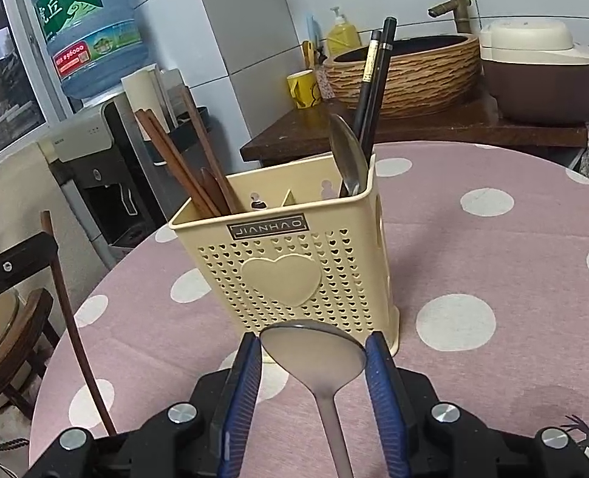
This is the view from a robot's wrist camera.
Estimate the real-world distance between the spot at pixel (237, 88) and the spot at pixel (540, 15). 88.0 centimetres
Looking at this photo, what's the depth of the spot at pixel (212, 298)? 43.3 centimetres
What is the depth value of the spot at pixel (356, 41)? 102.0 centimetres
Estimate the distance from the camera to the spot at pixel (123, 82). 73.3 centimetres
